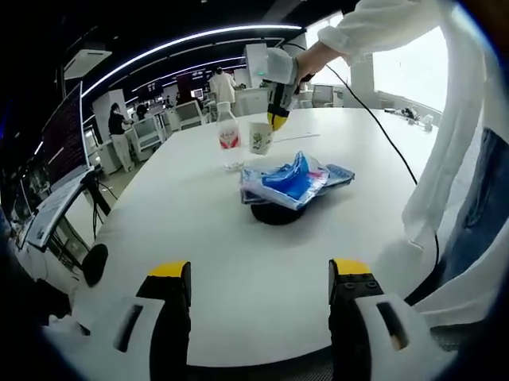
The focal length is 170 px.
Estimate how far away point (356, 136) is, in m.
0.56
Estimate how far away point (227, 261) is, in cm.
21.9
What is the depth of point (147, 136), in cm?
231.8
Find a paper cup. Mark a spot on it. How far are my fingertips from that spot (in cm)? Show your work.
Where the fingertips would meet: pixel (256, 253), depth ~ 12.4 cm
Paper cup: pixel (260, 131), depth ~ 39.1 cm
Ahead = object depth - fingertip depth = 39.1 - 12.4 = 26.7 cm
Right of the fingertips ~ 0.4 cm
Down from the fingertips ~ -19.0 cm
Straight-line distance = sqrt(ahead**2 + right**2 + down**2) = sqrt(26.7**2 + 0.4**2 + (-19.0)**2) = 32.8 cm
